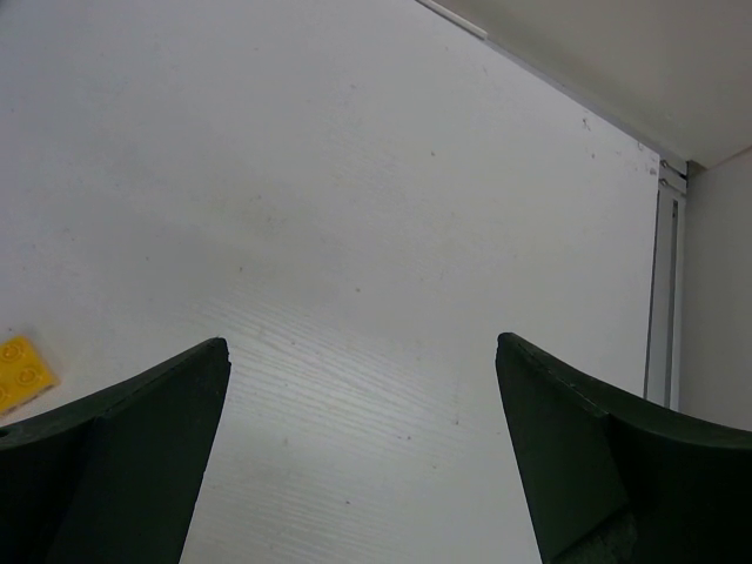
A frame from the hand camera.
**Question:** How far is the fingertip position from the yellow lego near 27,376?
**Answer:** Roughly 21.0cm.

